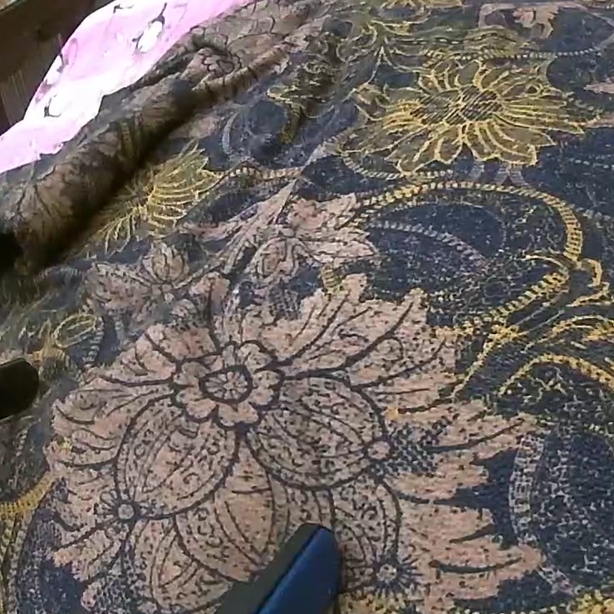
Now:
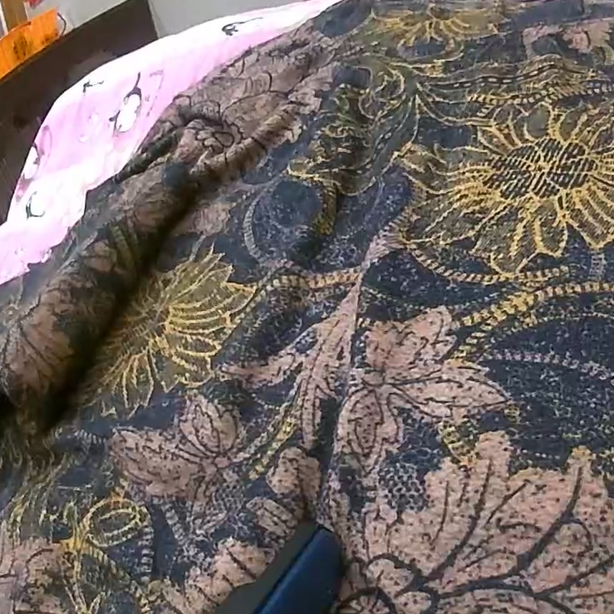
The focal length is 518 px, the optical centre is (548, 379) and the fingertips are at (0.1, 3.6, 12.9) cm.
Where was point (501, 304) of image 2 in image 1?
[394, 192]
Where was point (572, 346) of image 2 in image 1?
[435, 222]
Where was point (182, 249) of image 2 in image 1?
[174, 149]
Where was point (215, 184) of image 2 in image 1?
[211, 102]
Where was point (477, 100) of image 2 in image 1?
[426, 54]
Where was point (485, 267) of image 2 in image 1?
[392, 168]
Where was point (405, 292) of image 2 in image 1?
[330, 184]
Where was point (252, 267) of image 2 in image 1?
[223, 160]
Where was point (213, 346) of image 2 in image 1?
[181, 213]
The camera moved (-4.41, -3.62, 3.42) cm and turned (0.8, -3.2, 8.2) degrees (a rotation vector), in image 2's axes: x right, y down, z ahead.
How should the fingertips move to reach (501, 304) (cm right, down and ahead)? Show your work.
Same point in image 1: (394, 192)
Lens distortion: too large to triangulate
Depth: about 14.6 cm
Right of the camera = (x - centre x) * depth / focal length = (501 - 548) * 14.6 / 518 = -1.3 cm
Down from the camera = (y - centre y) * depth / focal length = (304 - 379) * 14.6 / 518 = -2.1 cm
Offset = (right, down, depth) - fingertips = (-1.3, -2.1, 14.6) - (0.1, 3.6, 12.9) = (-1.4, -5.7, 1.7) cm
Between the fingers? no
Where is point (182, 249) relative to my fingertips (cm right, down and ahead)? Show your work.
Same point in image 1: (174, 149)
Lens distortion: too large to triangulate
Depth: about 18.2 cm
Right of the camera: about -16.3 cm
Down from the camera: about -5.7 cm
Offset = (right, down, depth) - fingertips = (-16.3, -5.7, 18.2) - (0.1, 3.6, 12.9) = (-16.4, -9.3, 5.3) cm
Between the fingers? no
